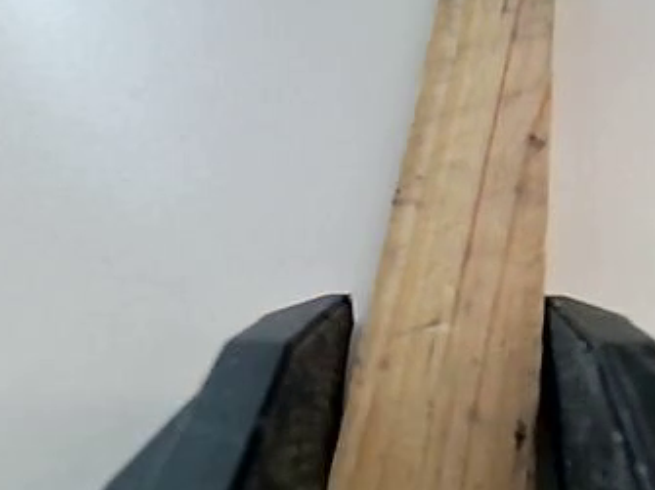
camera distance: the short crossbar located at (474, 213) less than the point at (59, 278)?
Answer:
Yes.
